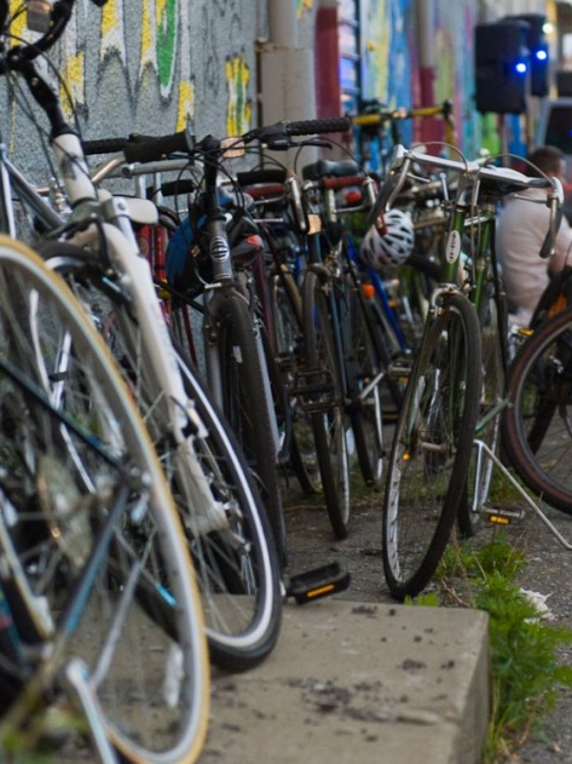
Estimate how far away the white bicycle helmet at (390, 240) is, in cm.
578.5
